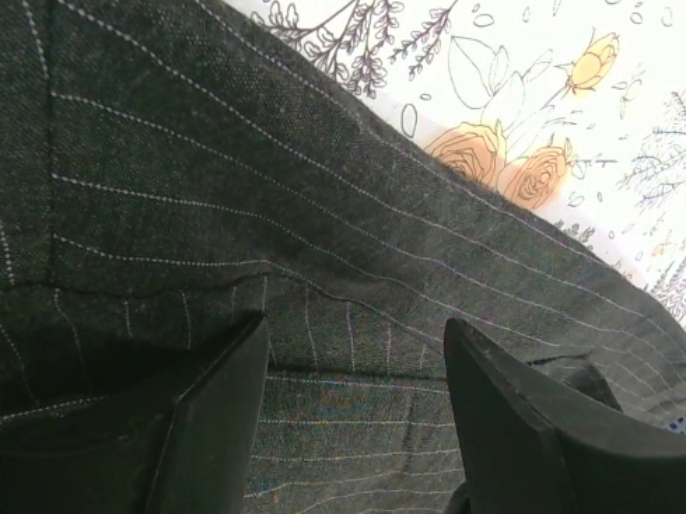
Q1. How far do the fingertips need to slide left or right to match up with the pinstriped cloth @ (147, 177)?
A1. left by 0.034 metres

